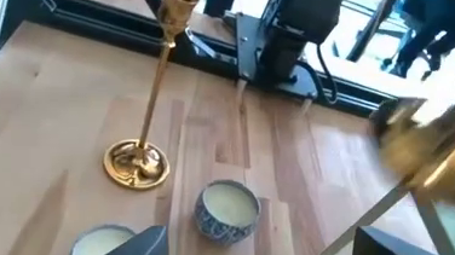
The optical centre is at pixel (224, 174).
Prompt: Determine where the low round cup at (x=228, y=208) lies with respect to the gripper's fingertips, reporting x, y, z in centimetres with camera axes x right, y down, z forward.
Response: (-1.5, 1.4, 26.5)

